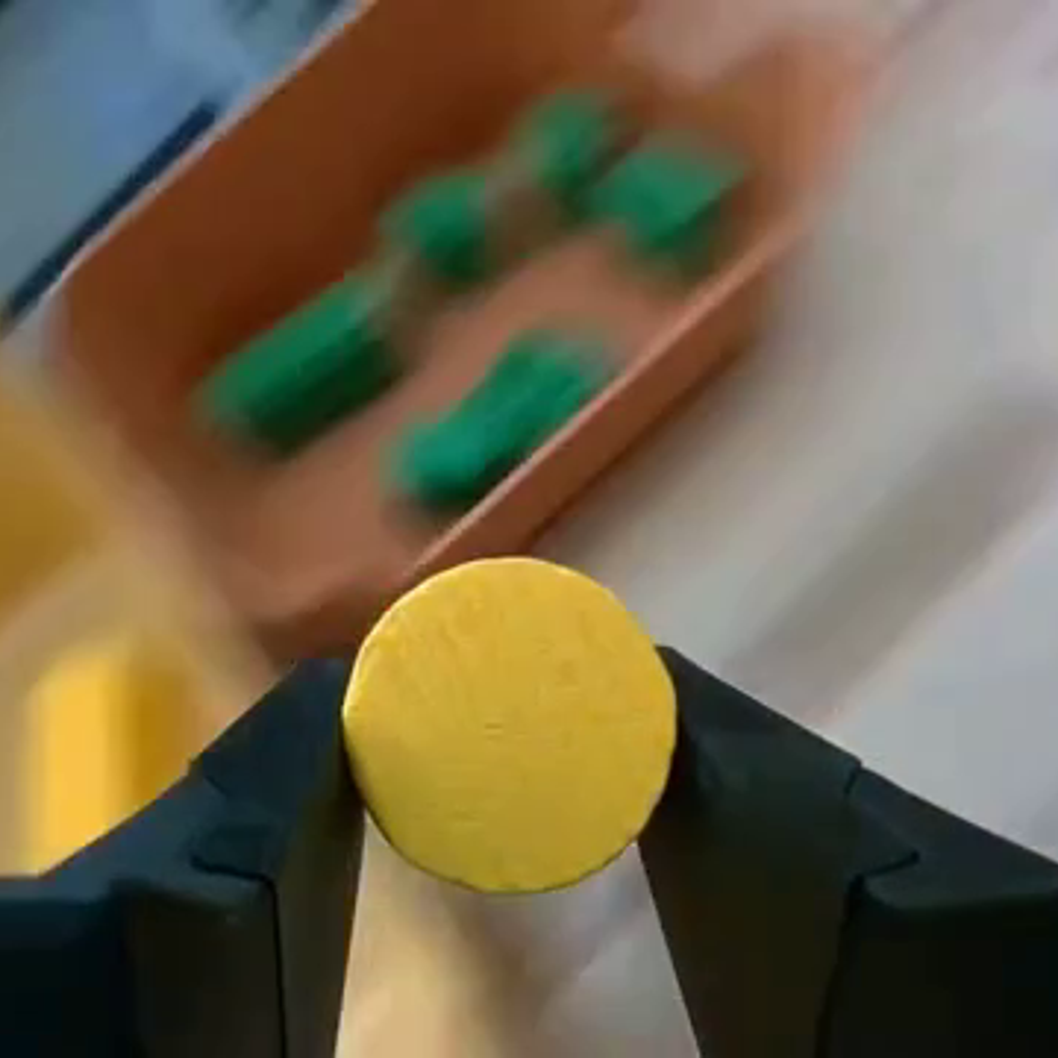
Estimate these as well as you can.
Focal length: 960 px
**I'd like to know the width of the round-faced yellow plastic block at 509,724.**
Approximately 2.9 centimetres

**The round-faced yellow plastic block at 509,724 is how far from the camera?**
Approximately 8.3 centimetres

